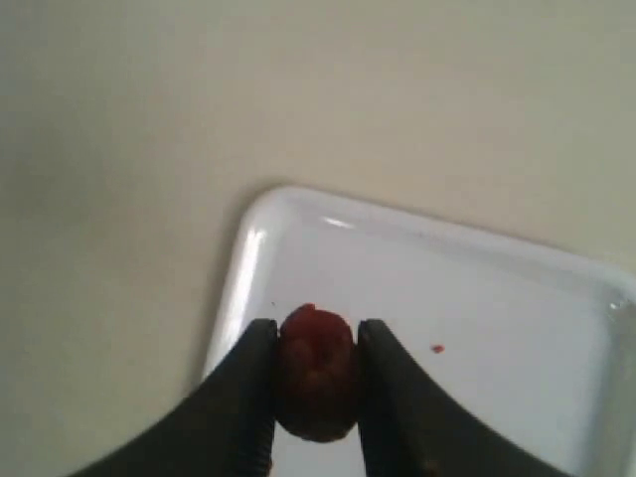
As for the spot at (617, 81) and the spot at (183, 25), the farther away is the spot at (183, 25).
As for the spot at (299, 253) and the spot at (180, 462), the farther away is the spot at (299, 253).
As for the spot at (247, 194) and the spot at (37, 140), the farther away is the spot at (37, 140).
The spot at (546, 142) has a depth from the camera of 21.1 cm.
